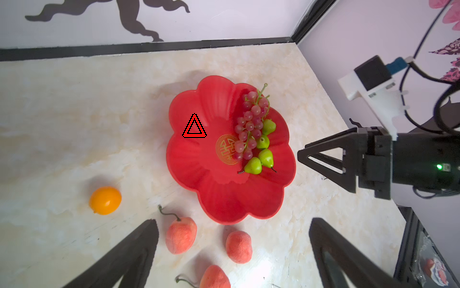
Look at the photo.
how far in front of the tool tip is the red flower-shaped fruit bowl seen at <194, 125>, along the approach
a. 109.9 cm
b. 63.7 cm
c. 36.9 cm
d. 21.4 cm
d
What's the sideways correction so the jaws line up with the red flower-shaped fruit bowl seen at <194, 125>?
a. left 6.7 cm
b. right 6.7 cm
a
